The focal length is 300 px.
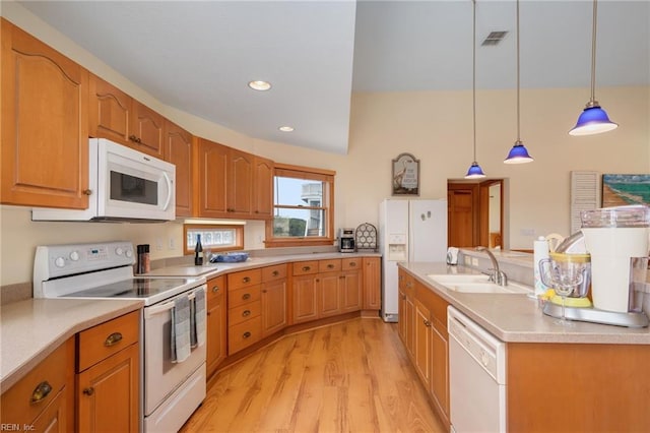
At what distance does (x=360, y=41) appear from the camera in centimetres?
333

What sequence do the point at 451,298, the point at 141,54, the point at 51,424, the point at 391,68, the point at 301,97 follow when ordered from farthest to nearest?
1. the point at 391,68
2. the point at 301,97
3. the point at 141,54
4. the point at 451,298
5. the point at 51,424

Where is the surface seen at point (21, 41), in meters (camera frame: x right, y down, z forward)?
(-1.23, -0.71, 1.22)

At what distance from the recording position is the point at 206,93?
2.48 metres

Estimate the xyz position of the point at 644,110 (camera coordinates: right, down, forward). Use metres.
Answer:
(4.81, -1.60, 4.55)

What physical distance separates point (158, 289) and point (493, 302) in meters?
1.83

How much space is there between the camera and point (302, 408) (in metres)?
2.06

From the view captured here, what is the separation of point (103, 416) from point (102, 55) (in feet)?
6.75

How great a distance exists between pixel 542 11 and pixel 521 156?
1.55m

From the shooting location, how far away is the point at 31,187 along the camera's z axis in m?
1.28

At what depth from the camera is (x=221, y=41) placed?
178 cm

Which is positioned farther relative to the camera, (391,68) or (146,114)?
(391,68)

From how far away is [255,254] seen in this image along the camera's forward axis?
373cm

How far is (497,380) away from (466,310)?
0.33m

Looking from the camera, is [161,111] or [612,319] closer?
[612,319]

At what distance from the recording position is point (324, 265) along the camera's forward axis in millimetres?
3775

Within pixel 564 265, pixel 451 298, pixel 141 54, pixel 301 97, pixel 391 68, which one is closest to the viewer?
pixel 564 265

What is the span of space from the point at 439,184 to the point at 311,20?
357cm

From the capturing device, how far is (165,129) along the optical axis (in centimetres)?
227

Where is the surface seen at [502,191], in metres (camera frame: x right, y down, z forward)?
(2.77, -0.39, 4.71)

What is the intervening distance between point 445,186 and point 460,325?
11.4ft

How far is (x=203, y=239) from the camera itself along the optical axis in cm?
318

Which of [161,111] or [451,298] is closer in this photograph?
[451,298]
